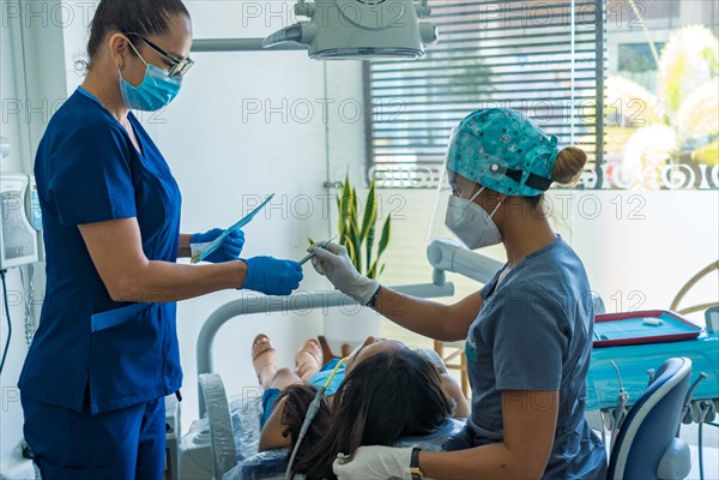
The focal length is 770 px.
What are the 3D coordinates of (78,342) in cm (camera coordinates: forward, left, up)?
(143, 52, -19)

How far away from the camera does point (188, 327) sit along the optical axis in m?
3.12

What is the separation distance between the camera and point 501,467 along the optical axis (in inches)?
50.3

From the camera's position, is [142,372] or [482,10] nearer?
[142,372]

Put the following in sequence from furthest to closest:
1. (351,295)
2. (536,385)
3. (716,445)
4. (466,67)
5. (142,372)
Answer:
1. (466,67)
2. (716,445)
3. (351,295)
4. (142,372)
5. (536,385)

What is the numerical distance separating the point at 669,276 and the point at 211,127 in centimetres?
221

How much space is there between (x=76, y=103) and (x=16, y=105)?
3.34 ft

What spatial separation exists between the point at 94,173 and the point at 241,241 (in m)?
0.50

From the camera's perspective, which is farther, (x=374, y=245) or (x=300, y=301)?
(x=374, y=245)

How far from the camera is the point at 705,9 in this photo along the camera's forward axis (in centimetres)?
345

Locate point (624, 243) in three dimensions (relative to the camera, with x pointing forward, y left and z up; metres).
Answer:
(3.67, -1.27, -0.01)

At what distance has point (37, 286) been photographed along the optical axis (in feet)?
7.75

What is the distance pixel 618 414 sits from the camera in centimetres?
160

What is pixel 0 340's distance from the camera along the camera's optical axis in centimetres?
221

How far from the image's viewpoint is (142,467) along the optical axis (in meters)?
1.58

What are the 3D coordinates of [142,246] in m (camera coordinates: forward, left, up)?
(1.43, 0.41, -0.01)

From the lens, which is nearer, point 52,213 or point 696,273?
point 52,213

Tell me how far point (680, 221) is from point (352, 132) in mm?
1813

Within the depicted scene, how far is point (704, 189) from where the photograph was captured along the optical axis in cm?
351

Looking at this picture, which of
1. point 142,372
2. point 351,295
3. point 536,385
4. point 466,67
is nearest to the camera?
point 536,385

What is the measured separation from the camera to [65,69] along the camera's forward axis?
231cm

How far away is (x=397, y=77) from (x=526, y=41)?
746mm

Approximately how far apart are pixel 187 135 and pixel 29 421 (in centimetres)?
179
